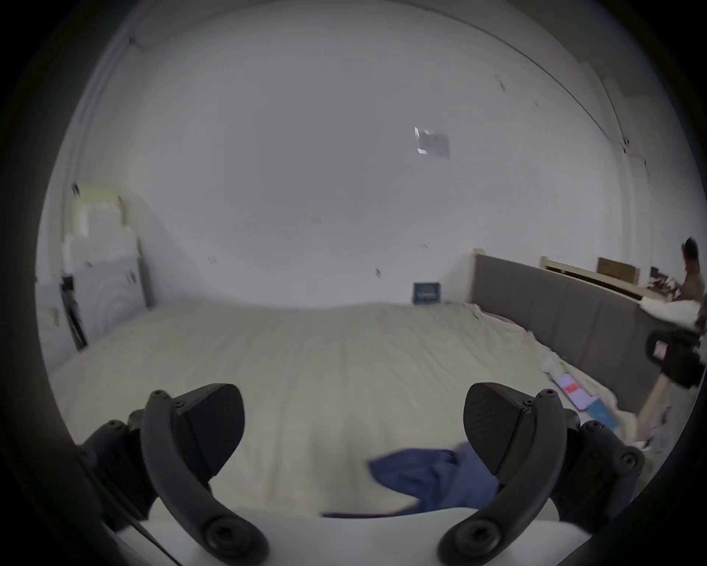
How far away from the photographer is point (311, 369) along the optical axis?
1.892 feet

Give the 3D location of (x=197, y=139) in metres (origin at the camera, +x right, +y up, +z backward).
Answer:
(-0.960, 0.887, -0.836)

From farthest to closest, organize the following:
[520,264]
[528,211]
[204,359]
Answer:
1. [528,211]
2. [520,264]
3. [204,359]

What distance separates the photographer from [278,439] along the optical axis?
333 millimetres

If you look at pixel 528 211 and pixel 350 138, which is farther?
pixel 528 211

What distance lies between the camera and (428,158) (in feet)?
3.34

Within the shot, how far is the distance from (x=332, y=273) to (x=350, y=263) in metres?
0.11

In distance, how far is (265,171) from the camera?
95.9 cm

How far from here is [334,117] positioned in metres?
0.91

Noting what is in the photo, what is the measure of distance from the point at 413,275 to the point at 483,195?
0.71 meters

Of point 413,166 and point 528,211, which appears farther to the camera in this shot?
point 528,211

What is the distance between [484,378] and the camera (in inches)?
19.56

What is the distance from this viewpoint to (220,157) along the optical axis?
2.945 feet

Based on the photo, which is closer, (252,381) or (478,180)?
(252,381)

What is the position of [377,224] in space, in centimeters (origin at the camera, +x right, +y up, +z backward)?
(12.9, 32.0, -109.0)

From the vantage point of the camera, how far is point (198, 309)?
3.150 feet

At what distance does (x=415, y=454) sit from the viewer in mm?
304

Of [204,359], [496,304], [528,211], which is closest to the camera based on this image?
[204,359]

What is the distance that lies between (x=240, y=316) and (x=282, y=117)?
43.44 inches

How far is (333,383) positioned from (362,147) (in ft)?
3.64

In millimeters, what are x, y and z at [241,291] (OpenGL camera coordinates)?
(-657, -47, -1102)

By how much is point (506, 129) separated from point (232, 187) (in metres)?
1.89

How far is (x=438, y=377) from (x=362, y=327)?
0.41 metres
